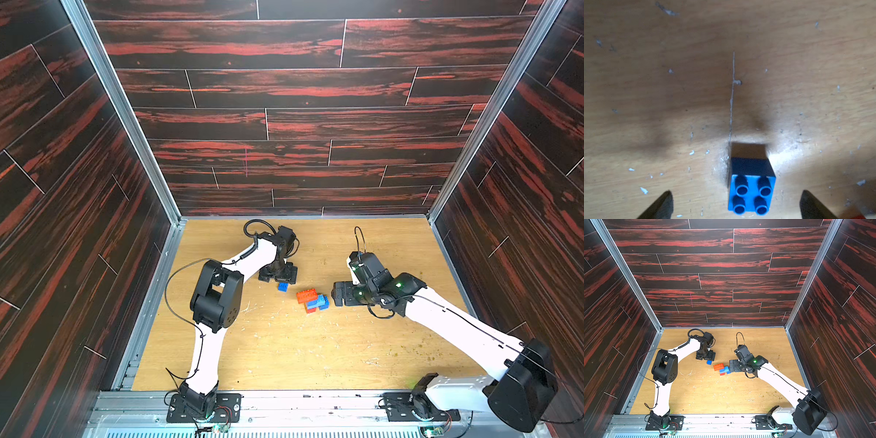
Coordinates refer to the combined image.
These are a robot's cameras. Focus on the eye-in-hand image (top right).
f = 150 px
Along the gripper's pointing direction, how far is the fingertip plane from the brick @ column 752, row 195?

5 mm

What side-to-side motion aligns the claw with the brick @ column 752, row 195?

right 15 mm

